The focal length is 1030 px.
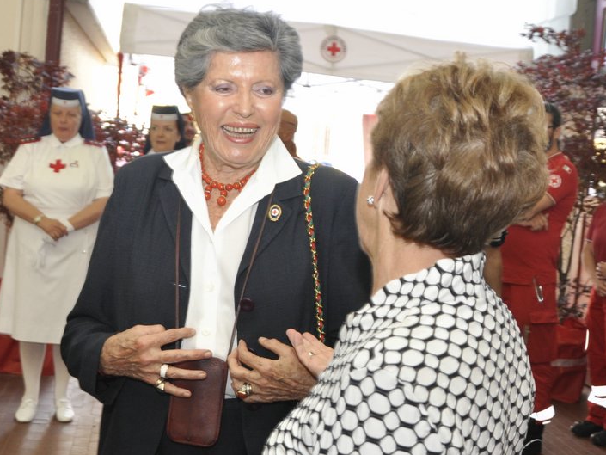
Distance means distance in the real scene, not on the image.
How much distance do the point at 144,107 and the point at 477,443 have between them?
2070 cm

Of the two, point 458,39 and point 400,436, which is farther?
point 458,39

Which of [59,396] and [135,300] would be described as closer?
[135,300]

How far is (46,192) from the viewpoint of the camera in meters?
6.77

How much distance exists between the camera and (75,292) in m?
6.70

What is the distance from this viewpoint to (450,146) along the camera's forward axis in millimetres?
1476

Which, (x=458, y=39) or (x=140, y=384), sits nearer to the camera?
(x=140, y=384)

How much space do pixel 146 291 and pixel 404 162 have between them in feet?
3.06

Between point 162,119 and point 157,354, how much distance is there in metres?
5.21

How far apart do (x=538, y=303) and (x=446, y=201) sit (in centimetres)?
473

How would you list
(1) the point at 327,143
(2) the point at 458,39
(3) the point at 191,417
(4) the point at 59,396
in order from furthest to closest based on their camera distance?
(1) the point at 327,143
(2) the point at 458,39
(4) the point at 59,396
(3) the point at 191,417

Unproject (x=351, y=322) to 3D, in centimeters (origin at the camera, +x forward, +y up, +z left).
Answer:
(158, -15, -8)

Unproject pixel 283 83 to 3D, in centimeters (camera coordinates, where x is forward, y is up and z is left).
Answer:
(239, 33, 4)

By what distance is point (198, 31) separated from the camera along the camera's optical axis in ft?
7.69

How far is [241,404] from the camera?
7.18 ft

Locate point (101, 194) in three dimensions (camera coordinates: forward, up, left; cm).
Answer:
(685, 21, 129)

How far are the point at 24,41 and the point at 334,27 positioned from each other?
2566 mm

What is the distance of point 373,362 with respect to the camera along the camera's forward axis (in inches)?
54.8

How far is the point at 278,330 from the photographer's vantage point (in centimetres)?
221

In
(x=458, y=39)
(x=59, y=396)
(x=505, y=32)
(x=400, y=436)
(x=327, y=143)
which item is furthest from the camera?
(x=327, y=143)

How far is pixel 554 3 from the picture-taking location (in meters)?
10.1

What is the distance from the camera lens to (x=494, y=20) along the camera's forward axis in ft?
67.4

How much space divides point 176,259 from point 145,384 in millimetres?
274
